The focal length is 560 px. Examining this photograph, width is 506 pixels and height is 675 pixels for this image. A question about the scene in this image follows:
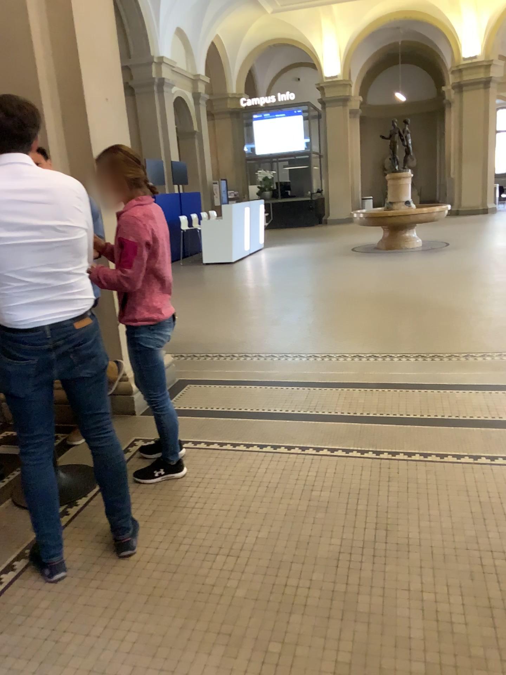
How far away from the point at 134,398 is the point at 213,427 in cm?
56

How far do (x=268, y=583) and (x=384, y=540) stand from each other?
52 cm

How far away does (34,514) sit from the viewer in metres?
2.15

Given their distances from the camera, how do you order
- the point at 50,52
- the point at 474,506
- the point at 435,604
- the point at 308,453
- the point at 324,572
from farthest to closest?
the point at 50,52 > the point at 308,453 > the point at 474,506 > the point at 324,572 > the point at 435,604

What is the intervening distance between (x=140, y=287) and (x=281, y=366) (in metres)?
2.15

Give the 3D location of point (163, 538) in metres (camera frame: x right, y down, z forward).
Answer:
(-0.39, 0.87, 2.40)

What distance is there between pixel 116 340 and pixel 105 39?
1.92 meters

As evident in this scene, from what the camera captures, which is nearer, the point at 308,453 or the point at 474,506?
the point at 474,506

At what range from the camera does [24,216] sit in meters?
1.90

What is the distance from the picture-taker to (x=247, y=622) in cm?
190

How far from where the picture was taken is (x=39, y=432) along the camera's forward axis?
2.10 meters

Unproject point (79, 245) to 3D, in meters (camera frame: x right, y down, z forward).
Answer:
(-0.63, -0.33, 2.03)

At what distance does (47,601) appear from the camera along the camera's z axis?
6.80 feet

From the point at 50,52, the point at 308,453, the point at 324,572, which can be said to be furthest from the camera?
the point at 50,52

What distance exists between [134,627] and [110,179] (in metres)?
1.78

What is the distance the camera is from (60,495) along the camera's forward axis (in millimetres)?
2768

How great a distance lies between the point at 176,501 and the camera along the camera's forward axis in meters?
2.68

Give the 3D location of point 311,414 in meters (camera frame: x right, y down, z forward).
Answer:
(0.37, 0.50, 3.60)

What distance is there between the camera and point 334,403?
3711 millimetres

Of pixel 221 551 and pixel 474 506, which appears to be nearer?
pixel 221 551

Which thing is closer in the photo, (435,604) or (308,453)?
(435,604)

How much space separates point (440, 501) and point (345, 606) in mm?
802

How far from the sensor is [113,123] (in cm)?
353
